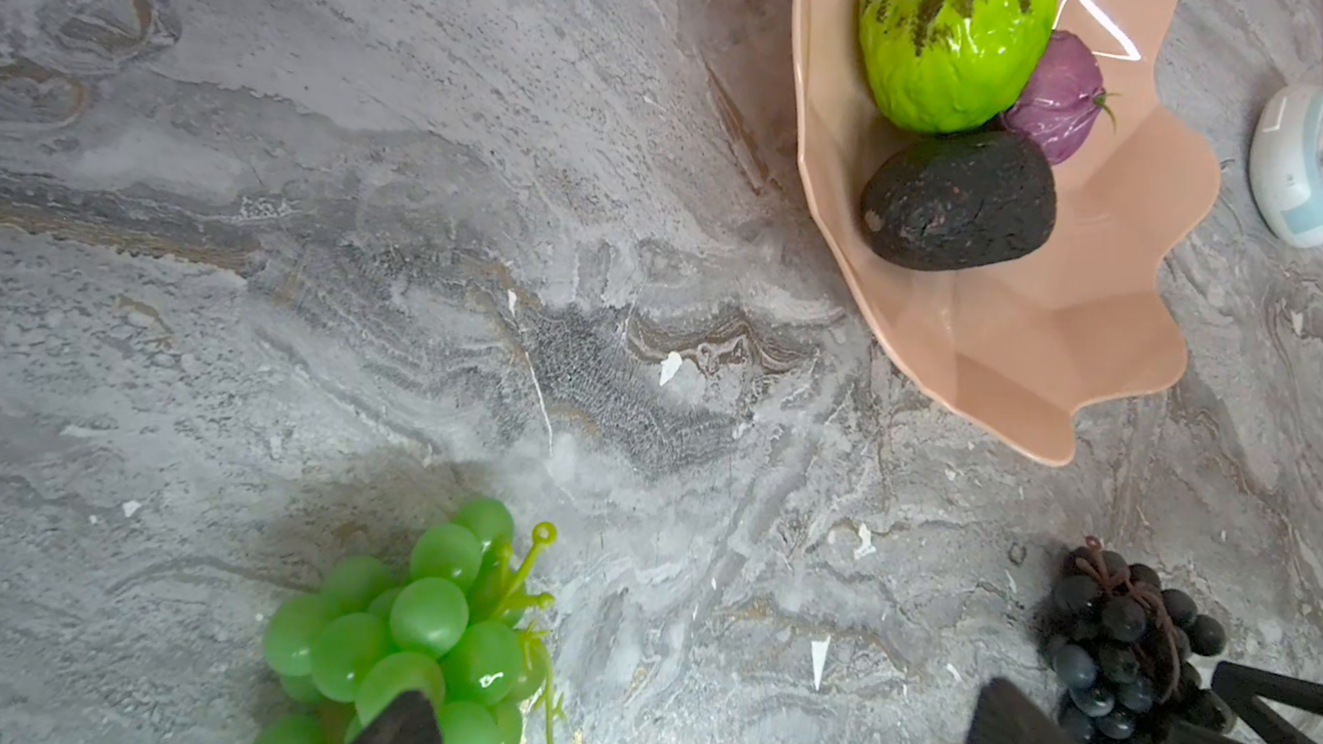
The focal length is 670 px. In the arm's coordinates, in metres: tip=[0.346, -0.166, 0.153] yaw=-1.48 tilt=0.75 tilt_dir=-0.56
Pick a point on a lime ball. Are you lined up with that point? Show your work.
Lime ball: pixel (957, 20)
Spot straight below the gripper: (500, 569)
Error right in the picture ≈ 0.143 m
Error up in the picture ≈ 0.170 m
Picture right, in the arm's axes = (cos(yaw), sin(yaw)) = (cos(-1.48), sin(-1.48)) = (0.091, -0.996)
Picture up, in the arm's axes = (-sin(yaw), cos(yaw)) = (0.996, 0.091)
Move = error right × picture right + error up × picture up = 0.143 × (0.091, -0.996) + 0.170 × (0.996, 0.091) = (0.182, -0.127) m
New position = tip + move = (0.346, -0.166) + (0.182, -0.127) = (0.528, -0.293) m
Distance to move = √(0.182² + (-0.127)²) = 0.222 m
Lined up (within 0.02 m)? 0.222 ≥ 0.02, so no
